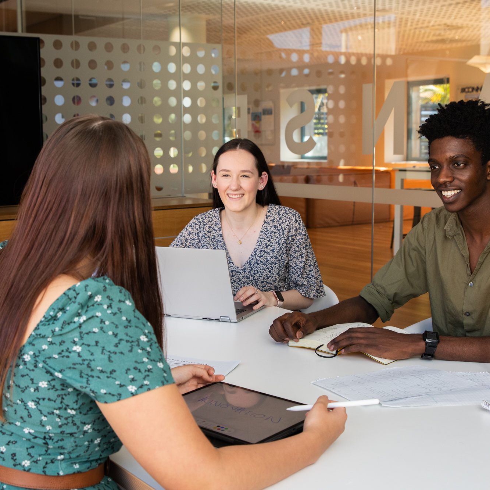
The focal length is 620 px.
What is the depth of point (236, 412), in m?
1.19
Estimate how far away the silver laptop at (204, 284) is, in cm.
198.6
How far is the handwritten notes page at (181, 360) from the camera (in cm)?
159.8
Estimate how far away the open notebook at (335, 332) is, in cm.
175.2
